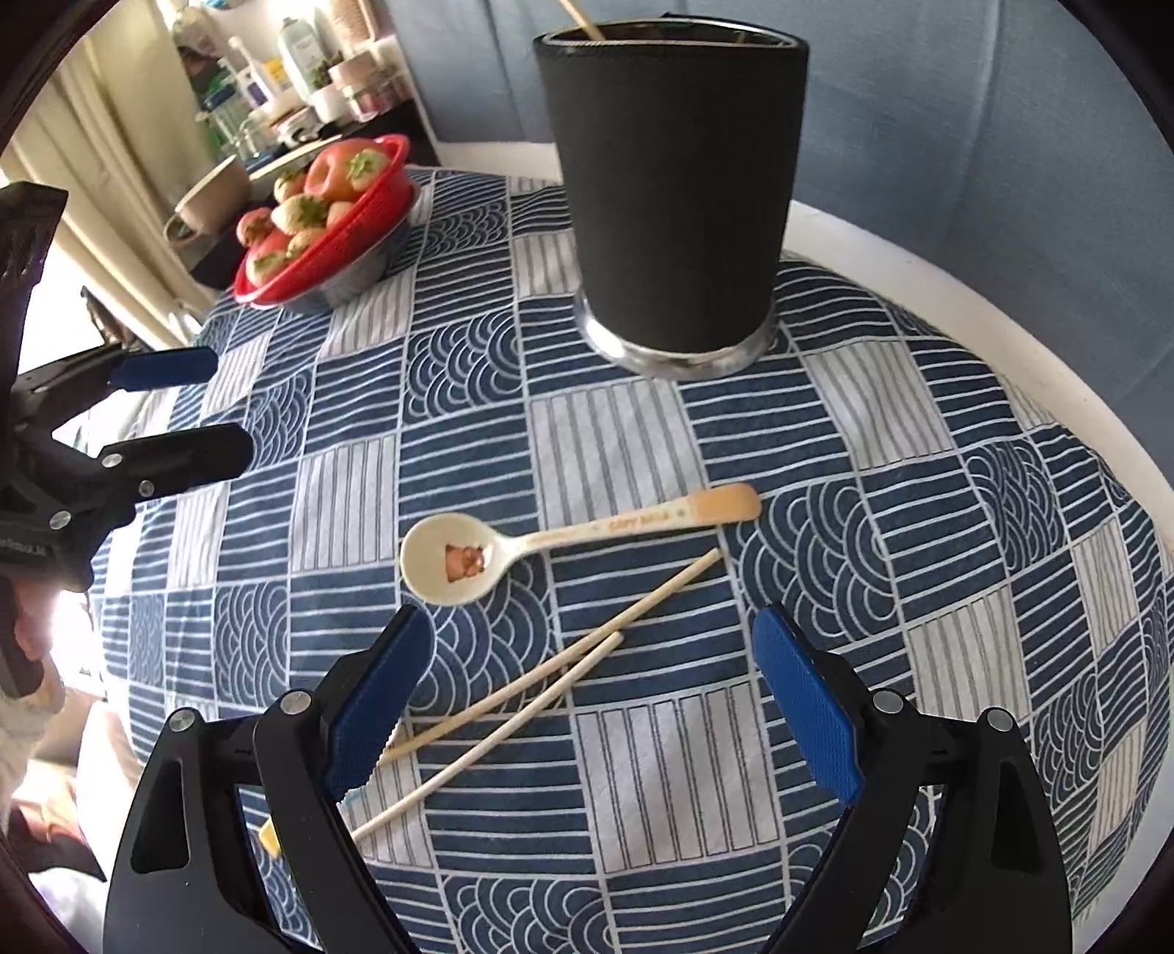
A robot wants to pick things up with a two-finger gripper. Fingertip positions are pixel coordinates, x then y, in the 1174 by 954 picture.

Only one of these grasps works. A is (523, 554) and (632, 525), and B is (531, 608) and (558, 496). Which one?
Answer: B

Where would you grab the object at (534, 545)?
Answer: [[582, 505], [588, 574]]

